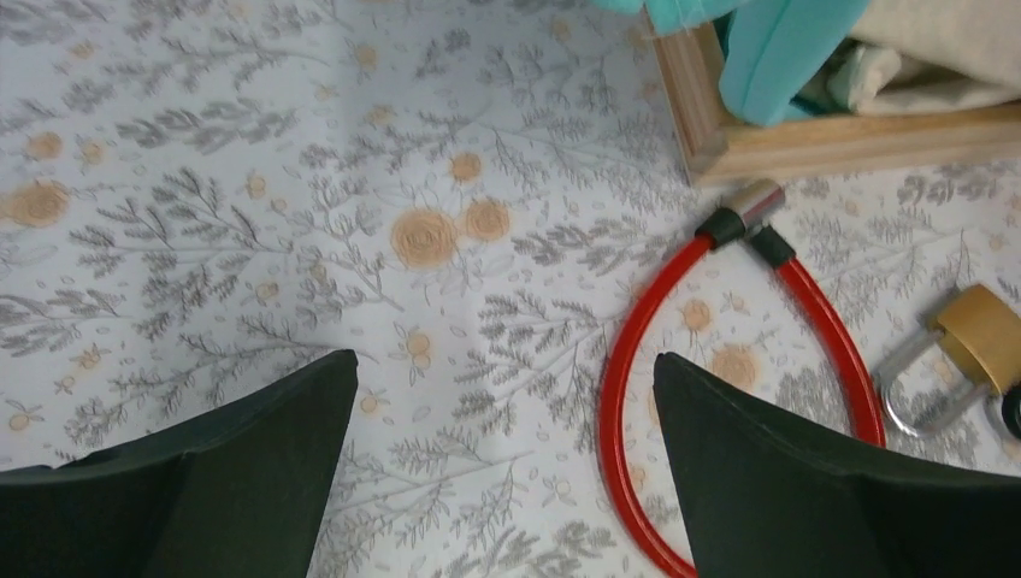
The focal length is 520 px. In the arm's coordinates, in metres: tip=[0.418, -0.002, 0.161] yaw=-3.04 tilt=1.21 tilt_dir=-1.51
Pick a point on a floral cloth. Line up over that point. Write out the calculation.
Floral cloth: pixel (317, 175)
Where the gripper would land: (480, 416)
Offset right in the picture ≈ -0.105 m
Offset up in the picture ≈ 0.144 m
Picture right, in the arm's axes = (cos(yaw), sin(yaw)) = (cos(-3.04), sin(-3.04)) = (-0.995, -0.101)
Picture up, in the arm's axes = (-sin(yaw), cos(yaw)) = (0.101, -0.995)
Move = offset right * picture right + offset up * picture up = -0.105 * (-0.995, -0.101) + 0.144 * (0.101, -0.995) = (0.119, -0.133) m
Target = tip + move = (0.418, -0.002) + (0.119, -0.133) = (0.537, -0.135) m
Distance to move = sqrt(0.119^2 + (-0.133)^2) = 0.178 m
Lined up already (within 0.02 m)? 0.178 >= 0.02, so no
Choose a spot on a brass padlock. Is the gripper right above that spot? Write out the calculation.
Brass padlock: pixel (973, 328)
Where the gripper would land: (480, 416)
Offset right in the picture ≈ 0.308 m
Offset up in the picture ≈ 0.055 m
Picture right, in the arm's axes = (cos(yaw), sin(yaw)) = (cos(-3.04), sin(-3.04)) = (-0.995, -0.101)
Picture up, in the arm's axes = (-sin(yaw), cos(yaw)) = (0.101, -0.995)
Move = offset right * picture right + offset up * picture up = 0.308 * (-0.995, -0.101) + 0.055 * (0.101, -0.995) = (-0.301, -0.086) m
Target = tip + move = (0.418, -0.002) + (-0.301, -0.086) = (0.117, -0.088) m
Distance to move = sqrt((-0.301)^2 + (-0.086)^2) = 0.313 m
Lined up (within 0.02 m)? 0.313 >= 0.02, so no
